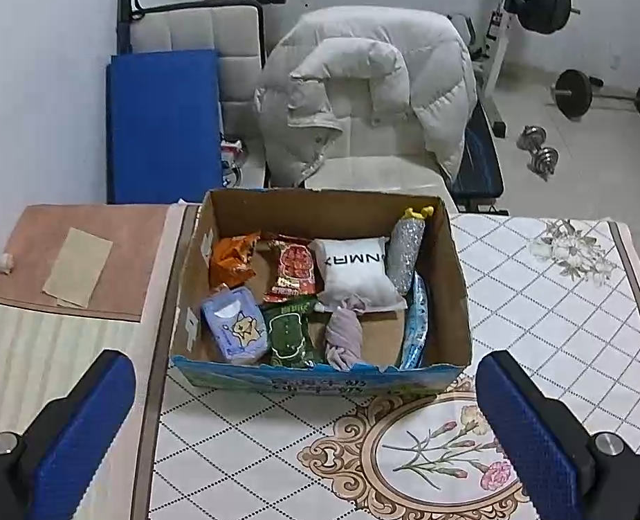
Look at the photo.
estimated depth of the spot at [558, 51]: 206.0 centimetres
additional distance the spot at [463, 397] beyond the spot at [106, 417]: 43.7 centimetres
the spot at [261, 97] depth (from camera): 102.5 centimetres
